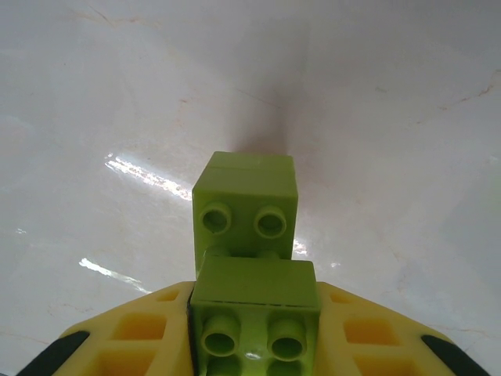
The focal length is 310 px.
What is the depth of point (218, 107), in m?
0.15
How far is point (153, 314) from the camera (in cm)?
7.2
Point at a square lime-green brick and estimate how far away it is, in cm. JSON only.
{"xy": [254, 307], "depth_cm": 7.2}
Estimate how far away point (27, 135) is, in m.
0.17
